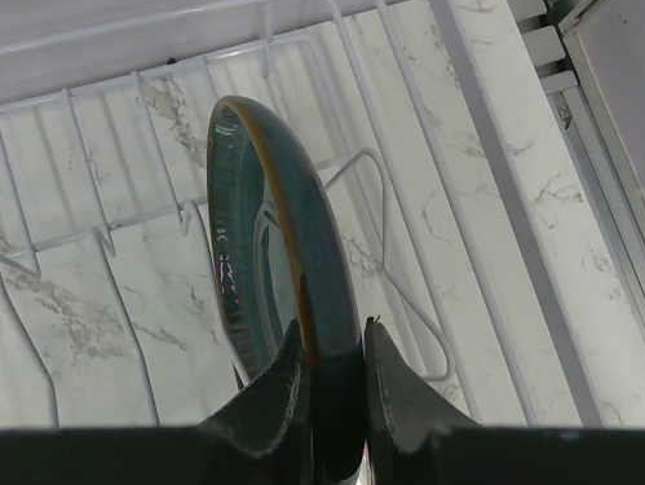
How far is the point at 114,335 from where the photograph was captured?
0.756 feet

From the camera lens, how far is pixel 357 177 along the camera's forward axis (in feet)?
0.841

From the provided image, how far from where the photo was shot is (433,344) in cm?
24.8

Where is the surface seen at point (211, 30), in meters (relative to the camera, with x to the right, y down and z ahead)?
(-0.051, -0.099, 0.241)

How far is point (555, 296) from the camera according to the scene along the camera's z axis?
25.8 cm

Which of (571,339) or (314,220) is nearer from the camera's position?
(314,220)

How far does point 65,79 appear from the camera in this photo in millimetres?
239

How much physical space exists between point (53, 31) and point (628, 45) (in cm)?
29.8

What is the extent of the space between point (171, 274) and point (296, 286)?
5.53 inches

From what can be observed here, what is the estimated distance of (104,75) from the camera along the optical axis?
24.6 centimetres

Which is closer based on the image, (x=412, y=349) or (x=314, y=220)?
(x=314, y=220)

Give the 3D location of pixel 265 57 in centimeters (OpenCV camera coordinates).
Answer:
(-2.8, -9.3, 25.9)

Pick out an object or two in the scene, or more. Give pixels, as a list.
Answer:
- dark teal-blue plate (263,229)

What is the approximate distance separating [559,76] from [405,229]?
14.5cm

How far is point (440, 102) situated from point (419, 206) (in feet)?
0.190

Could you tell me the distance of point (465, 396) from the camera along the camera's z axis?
24.5 centimetres

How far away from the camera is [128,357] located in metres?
0.230

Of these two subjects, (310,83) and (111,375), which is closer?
(111,375)
